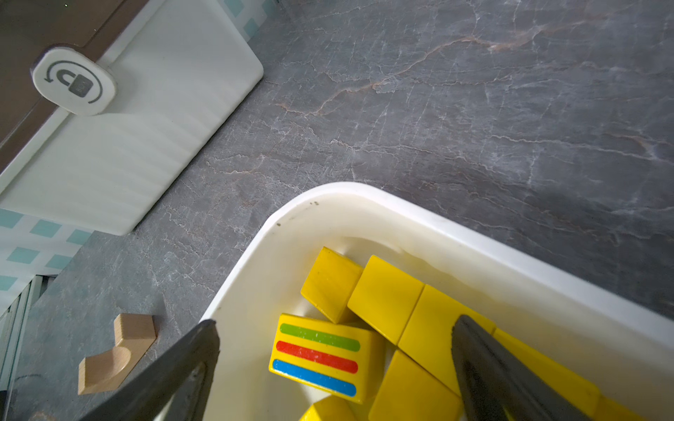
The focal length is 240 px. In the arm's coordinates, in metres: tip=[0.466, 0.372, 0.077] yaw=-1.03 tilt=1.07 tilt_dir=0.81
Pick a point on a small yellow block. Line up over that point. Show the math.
Small yellow block: pixel (387, 291)
Spot straight below the gripper: (359, 342)
Gap right in the picture ≈ 0.016 m
Gap up in the picture ≈ 0.022 m
Picture right, in the arm's axes = (cos(yaw), sin(yaw)) = (cos(-1.03), sin(-1.03)) = (0.515, -0.857)
Picture up, in the arm's axes = (-sin(yaw), cos(yaw)) = (0.857, 0.515)
Move = gap right * picture right + gap up * picture up = 0.016 * (0.515, -0.857) + 0.022 * (0.857, 0.515) = (0.027, -0.002) m
New position = tip + move = (0.466, 0.372) + (0.027, -0.002) = (0.493, 0.370) m
Distance to move = sqrt(0.027^2 + (-0.002)^2) = 0.027 m
Lined up before moving (within 0.02 m)? 0.027 >= 0.02, so no
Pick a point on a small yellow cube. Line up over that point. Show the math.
Small yellow cube: pixel (424, 342)
Spot straight below the gripper: (359, 342)
Gap right in the picture ≈ 0.031 m
Gap up in the picture ≈ 0.000 m
Picture right, in the arm's axes = (cos(yaw), sin(yaw)) = (cos(-1.03), sin(-1.03)) = (0.515, -0.857)
Picture up, in the arm's axes = (-sin(yaw), cos(yaw)) = (0.857, 0.515)
Move = gap right * picture right + gap up * picture up = 0.031 * (0.515, -0.857) + 0.000 * (0.857, 0.515) = (0.016, -0.027) m
New position = tip + move = (0.466, 0.372) + (0.016, -0.027) = (0.482, 0.345) m
Distance to move = sqrt(0.016^2 + (-0.027)^2) = 0.031 m
Lined up before moving (within 0.02 m)? 0.031 >= 0.02, so no
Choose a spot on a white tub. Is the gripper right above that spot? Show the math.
White tub: pixel (366, 220)
Spot straight below the gripper: (359, 342)
Gap right in the picture ≈ 0.014 m
Gap up in the picture ≈ 0.054 m
Picture right, in the arm's axes = (cos(yaw), sin(yaw)) = (cos(-1.03), sin(-1.03)) = (0.515, -0.857)
Picture up, in the arm's axes = (-sin(yaw), cos(yaw)) = (0.857, 0.515)
Move = gap right * picture right + gap up * picture up = 0.014 * (0.515, -0.857) + 0.054 * (0.857, 0.515) = (0.053, 0.016) m
New position = tip + move = (0.466, 0.372) + (0.053, 0.016) = (0.519, 0.388) m
Distance to move = sqrt(0.053^2 + 0.016^2) = 0.055 m
Lined up (within 0.02 m)? 0.055 >= 0.02, so no
